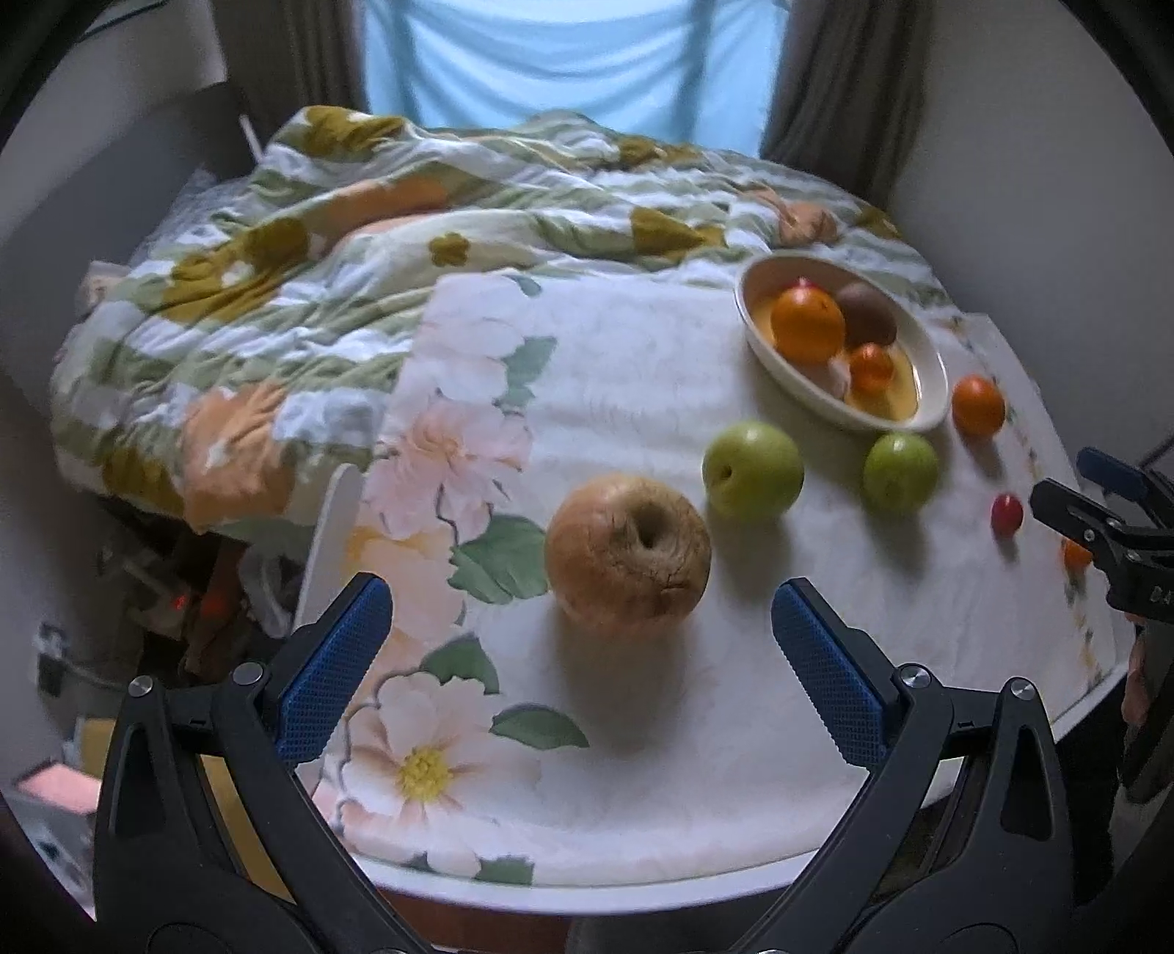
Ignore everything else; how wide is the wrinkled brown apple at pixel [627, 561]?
2.7 in.

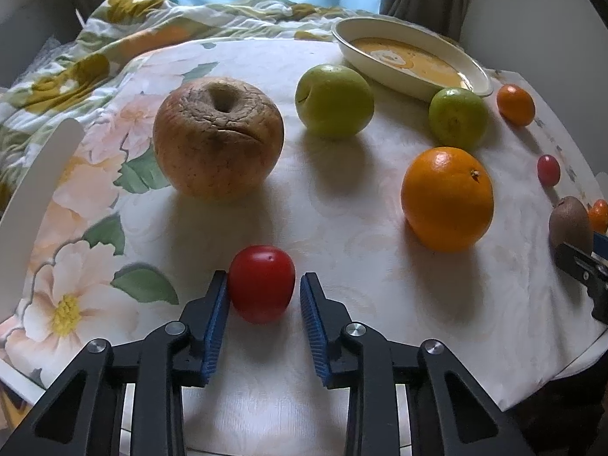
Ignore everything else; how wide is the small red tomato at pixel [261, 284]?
1.1 in.

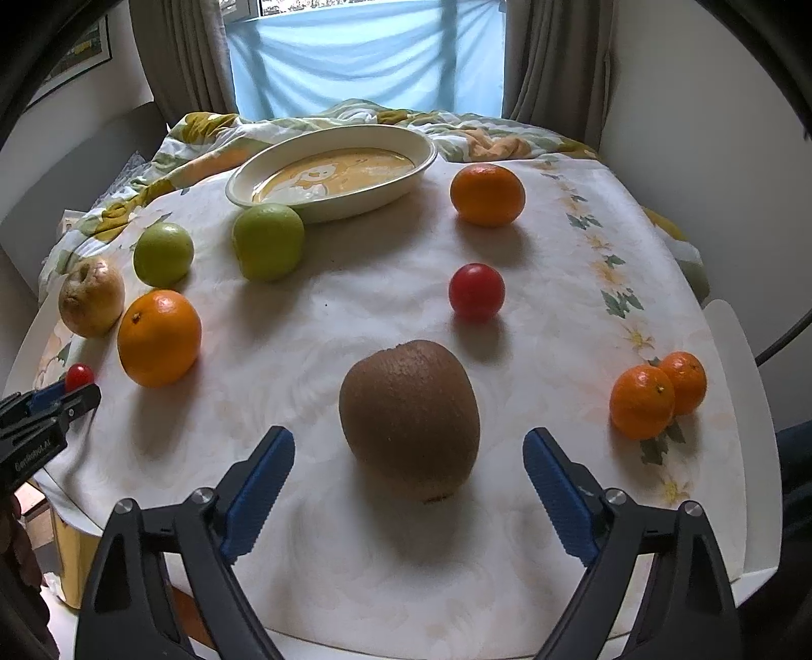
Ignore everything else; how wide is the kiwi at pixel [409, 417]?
1.9 in.

